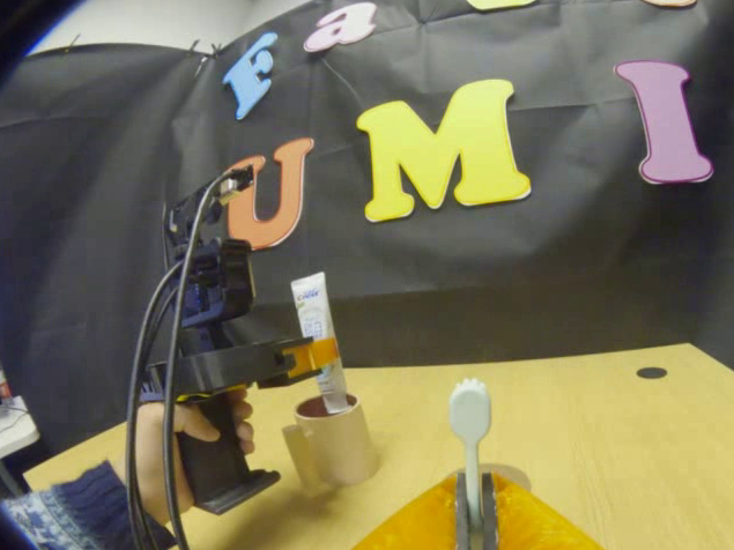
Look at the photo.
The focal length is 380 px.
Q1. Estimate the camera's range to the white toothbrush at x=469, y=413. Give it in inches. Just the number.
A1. 4.7

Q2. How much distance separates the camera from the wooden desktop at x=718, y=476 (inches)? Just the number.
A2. 6.4

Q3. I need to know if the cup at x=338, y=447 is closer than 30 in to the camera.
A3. yes

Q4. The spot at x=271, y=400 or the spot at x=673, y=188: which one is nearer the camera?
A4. spot at x=673, y=188

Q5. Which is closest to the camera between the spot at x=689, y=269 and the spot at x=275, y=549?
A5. spot at x=275, y=549

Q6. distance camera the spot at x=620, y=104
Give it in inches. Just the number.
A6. 20.2

